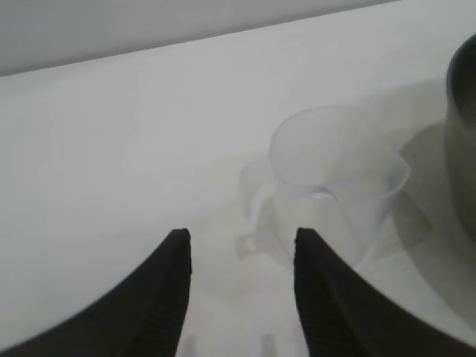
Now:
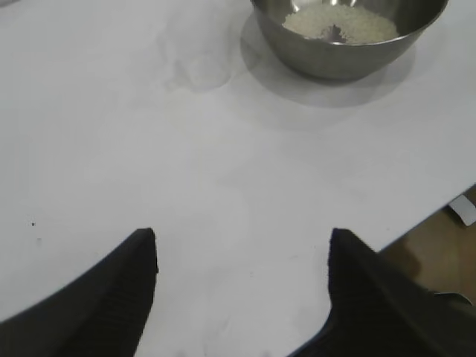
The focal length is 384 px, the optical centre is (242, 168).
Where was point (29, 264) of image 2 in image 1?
out of view
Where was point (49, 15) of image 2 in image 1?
[107, 86]
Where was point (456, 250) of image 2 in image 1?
out of view
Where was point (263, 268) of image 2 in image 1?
out of view
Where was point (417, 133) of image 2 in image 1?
out of view
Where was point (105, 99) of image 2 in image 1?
[134, 242]
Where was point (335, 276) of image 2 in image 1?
on the gripper
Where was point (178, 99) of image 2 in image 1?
[260, 275]
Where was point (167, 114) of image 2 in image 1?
[232, 307]
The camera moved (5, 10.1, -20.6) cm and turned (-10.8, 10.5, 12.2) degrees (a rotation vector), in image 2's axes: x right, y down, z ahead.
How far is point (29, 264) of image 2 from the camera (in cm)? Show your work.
In image 1: out of view, so can't triangulate
Depth ~ 34.7 cm
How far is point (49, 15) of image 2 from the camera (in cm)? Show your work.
In image 1: (107, 86)
Lens distortion: small
With the camera's turn undone = (107, 86) rotated by (10.8, -10.5, -12.2) degrees = (-15, 39)
Parallax in x = -15 - 49 = -64 px
Pixels from centre = -15 - 242 = -257 px
Depth = (focal length * move right - pixels from centre * move ahead) / parallax = (384 * 5 - (-257) * (-20.6)) / (-64) = (1920 - 5294.2) / (-64) = -3374.2 / (-64) = 52.7 cm
